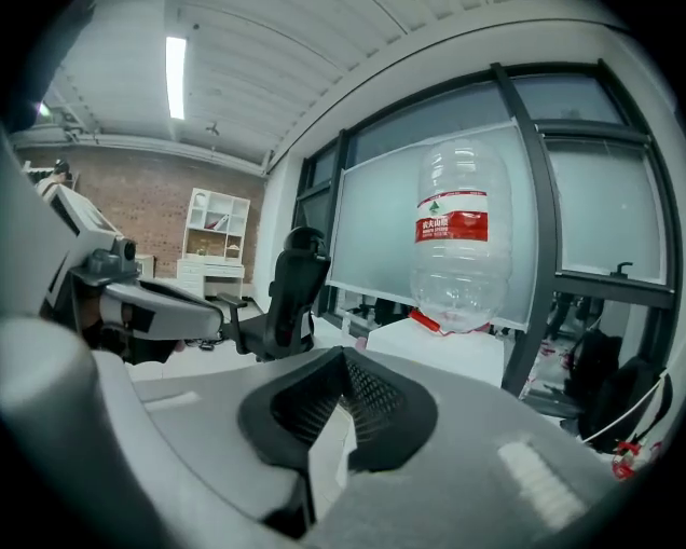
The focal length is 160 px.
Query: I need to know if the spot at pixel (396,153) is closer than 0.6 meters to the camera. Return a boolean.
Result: false
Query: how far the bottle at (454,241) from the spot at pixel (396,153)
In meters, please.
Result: 1.27
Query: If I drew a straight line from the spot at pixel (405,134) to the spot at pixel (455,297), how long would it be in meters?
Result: 1.49
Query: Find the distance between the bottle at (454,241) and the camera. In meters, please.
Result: 0.27
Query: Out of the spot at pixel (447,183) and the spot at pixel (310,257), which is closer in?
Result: spot at pixel (447,183)
